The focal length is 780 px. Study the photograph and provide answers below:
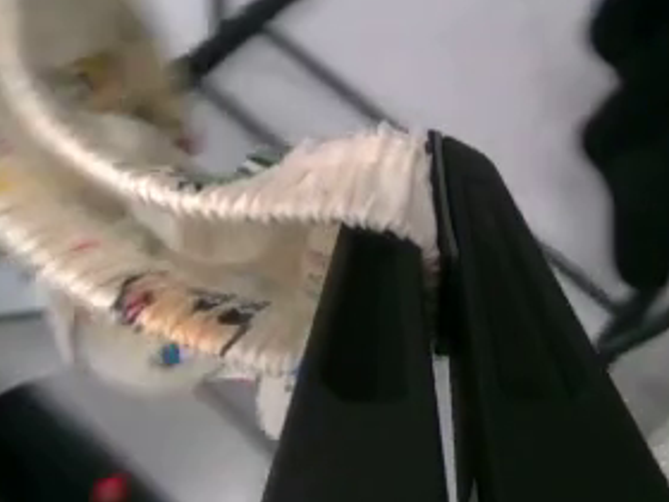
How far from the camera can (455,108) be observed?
3.932 feet

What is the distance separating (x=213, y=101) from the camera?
45.09 inches

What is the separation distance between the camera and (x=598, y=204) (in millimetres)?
1171

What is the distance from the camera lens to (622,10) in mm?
738

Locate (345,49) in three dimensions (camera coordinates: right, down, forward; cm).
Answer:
(1.7, -32.2, 121.2)

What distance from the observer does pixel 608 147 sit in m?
0.765

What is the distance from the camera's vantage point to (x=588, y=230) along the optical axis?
1150mm

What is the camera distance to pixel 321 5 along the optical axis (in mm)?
1237

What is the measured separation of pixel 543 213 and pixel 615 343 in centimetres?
24.8

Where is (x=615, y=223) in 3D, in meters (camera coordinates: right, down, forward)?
(0.287, -0.029, 0.784)

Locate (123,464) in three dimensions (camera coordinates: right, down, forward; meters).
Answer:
(-0.191, 0.192, 0.724)

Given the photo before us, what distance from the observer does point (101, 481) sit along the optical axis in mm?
720

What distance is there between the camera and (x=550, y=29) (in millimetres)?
1277
